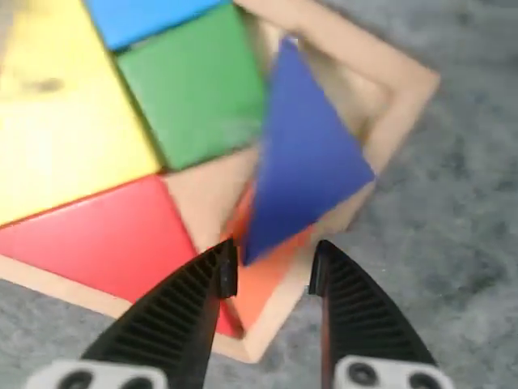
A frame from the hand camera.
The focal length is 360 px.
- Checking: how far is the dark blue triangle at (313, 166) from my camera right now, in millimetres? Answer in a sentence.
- From where the picture was taken, the dark blue triangle at (313, 166) is about 98 millimetres away.
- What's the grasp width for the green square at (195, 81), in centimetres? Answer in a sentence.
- To grasp the green square at (195, 81), the gripper must open about 3.5 centimetres.
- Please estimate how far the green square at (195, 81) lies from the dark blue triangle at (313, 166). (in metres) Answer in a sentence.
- The segment joining the green square at (195, 81) and the dark blue triangle at (313, 166) has a length of 0.040 metres.
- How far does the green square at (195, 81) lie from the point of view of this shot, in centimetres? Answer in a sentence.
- From the lens, the green square at (195, 81) is about 10.2 centimetres away.
